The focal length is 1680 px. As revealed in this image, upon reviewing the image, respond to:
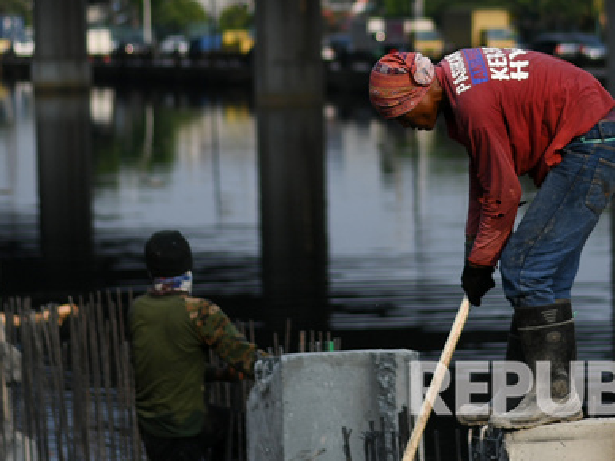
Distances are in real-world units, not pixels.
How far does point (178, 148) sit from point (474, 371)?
102 feet

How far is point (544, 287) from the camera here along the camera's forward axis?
22.7 ft

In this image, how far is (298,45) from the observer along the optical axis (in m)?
64.4

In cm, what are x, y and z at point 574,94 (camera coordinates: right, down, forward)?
(109, -56, 686)

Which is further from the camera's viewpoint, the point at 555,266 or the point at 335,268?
the point at 335,268

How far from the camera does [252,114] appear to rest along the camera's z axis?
62.2 metres

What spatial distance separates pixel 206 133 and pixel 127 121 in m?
8.56

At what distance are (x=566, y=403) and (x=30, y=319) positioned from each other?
3.99 meters

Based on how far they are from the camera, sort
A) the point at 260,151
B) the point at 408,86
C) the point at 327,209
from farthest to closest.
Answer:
the point at 260,151 → the point at 327,209 → the point at 408,86

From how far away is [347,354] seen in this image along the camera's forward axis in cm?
732

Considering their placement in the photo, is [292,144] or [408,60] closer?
[408,60]

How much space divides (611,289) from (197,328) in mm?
11594

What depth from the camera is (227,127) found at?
54.5 m

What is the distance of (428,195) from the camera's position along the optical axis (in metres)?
30.8

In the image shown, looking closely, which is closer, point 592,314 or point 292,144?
point 592,314

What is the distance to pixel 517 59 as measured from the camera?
22.2 ft

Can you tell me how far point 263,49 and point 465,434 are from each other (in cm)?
5279

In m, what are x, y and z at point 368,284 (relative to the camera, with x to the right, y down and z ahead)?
(0.72, 0.64, 19.90)

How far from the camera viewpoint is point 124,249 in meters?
23.8

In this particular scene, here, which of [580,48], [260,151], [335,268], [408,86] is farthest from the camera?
[580,48]

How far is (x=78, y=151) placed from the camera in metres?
44.2

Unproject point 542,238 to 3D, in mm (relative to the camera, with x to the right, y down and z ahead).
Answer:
(967, 32, 6909)

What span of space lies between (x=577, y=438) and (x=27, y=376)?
4.06 m
